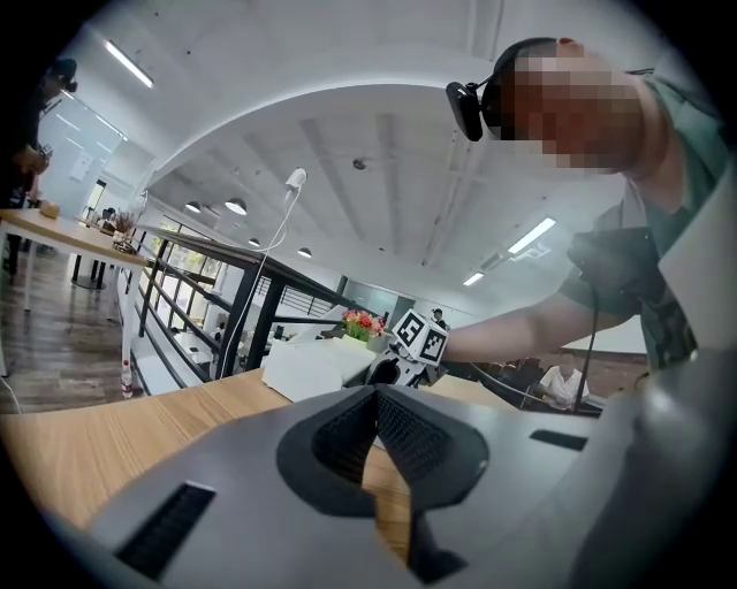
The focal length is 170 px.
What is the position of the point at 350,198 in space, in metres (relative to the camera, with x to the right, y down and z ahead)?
(-0.529, -2.558, 4.114)

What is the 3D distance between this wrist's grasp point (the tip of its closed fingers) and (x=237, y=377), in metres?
0.287

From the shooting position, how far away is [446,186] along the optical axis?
8.703ft

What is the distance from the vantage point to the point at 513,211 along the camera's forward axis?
7.835 feet

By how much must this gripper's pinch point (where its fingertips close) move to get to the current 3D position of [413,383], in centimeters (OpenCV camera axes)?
(7.1, 10.7, 19.0)

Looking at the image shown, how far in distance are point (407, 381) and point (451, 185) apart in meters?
3.320

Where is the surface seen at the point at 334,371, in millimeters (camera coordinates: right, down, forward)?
(-54, 108, 241)

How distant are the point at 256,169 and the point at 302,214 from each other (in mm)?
2278

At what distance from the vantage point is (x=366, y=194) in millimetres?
3808

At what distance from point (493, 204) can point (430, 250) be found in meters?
2.558

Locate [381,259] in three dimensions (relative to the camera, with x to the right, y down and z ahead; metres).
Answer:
(0.398, -1.437, 6.459)

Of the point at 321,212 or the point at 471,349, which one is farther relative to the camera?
the point at 321,212

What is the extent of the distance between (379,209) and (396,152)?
73.12 inches

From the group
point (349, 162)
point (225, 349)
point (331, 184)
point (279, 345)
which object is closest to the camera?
point (279, 345)

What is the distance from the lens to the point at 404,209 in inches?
149.92

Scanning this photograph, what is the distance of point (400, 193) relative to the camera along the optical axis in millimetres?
3344

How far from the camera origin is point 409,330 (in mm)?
315

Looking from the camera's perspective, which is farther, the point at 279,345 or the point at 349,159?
the point at 349,159

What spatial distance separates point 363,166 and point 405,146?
2.684 ft

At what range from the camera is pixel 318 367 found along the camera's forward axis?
246mm

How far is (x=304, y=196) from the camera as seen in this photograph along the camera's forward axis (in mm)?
4409

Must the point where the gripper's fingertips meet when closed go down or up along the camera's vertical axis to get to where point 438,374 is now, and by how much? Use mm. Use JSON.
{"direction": "down", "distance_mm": 103}

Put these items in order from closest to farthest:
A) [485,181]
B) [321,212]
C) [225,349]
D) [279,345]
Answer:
[279,345], [225,349], [485,181], [321,212]

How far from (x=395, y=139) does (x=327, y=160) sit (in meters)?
1.594

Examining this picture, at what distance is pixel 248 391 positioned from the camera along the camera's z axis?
0.219 meters

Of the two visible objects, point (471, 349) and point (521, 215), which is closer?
point (471, 349)

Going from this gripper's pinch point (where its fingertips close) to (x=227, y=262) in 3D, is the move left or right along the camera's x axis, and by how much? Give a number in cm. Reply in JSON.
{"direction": "left", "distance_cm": 61.4}
